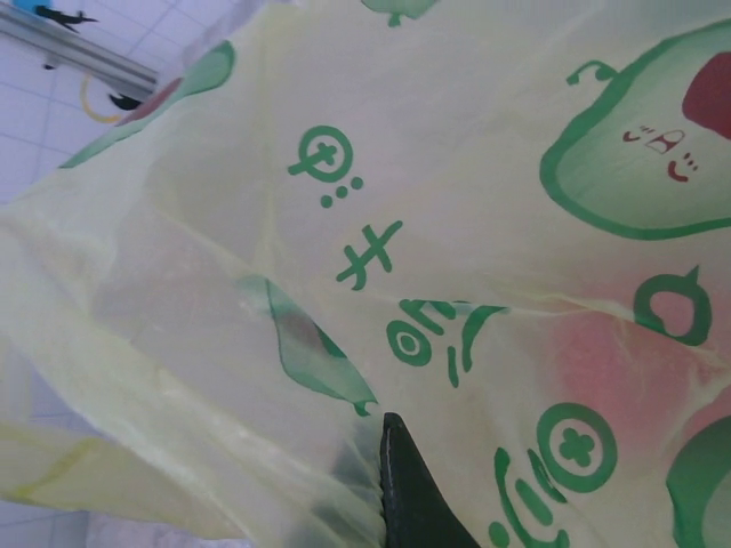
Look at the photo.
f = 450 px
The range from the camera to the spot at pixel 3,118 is 0.605 m.
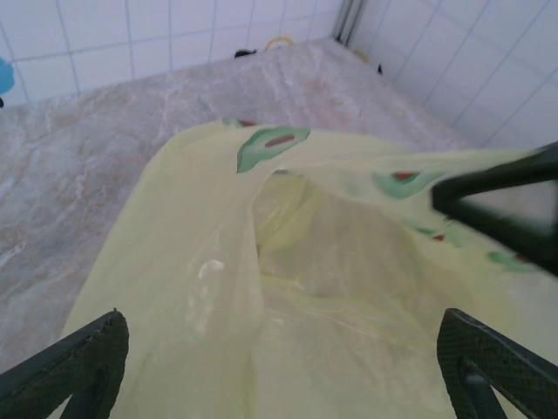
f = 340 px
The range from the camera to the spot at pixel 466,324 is 0.081 m.
